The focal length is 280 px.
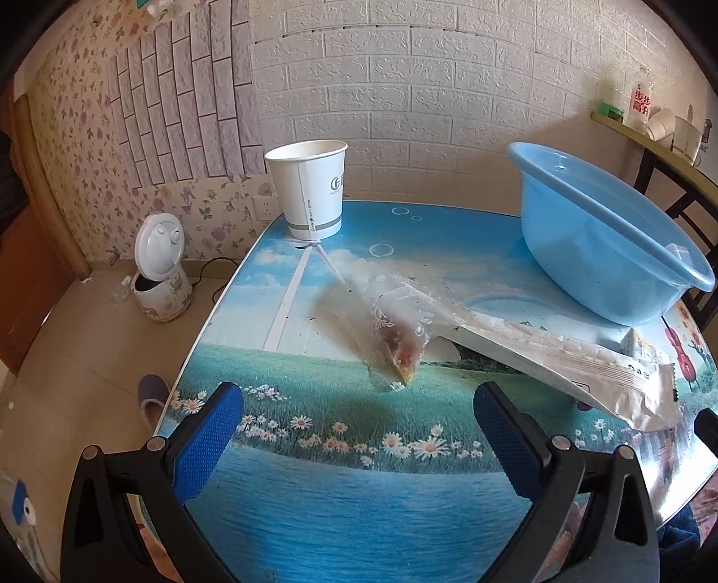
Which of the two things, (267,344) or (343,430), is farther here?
(267,344)

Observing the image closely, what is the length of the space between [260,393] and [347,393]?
0.05 meters

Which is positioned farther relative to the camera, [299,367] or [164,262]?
[164,262]

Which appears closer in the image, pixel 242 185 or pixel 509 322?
pixel 509 322

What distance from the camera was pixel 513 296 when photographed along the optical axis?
0.19 m

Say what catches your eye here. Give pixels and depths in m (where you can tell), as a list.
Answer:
- slipper (153,397): 0.600 m
- basin (597,251)
- white rice cooker (162,274): 0.736 m
- white paper cup (310,189): 0.210 m
- silver foil packet (575,363): 0.115 m

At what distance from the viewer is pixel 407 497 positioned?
0.10 meters

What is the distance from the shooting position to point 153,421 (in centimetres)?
58.2

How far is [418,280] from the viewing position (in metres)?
0.21

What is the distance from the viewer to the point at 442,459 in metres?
0.11

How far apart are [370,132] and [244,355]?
0.63 metres

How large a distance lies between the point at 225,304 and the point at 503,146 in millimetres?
696

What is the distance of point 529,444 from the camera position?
6.3 cm

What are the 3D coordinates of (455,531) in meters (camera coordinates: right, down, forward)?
(0.044, 0.103, 0.088)

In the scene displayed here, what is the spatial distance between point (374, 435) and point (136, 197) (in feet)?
4.06

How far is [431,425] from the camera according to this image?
12.8 centimetres

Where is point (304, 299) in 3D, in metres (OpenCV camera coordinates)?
(-0.039, -0.003, 0.194)

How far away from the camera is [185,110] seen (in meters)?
0.55
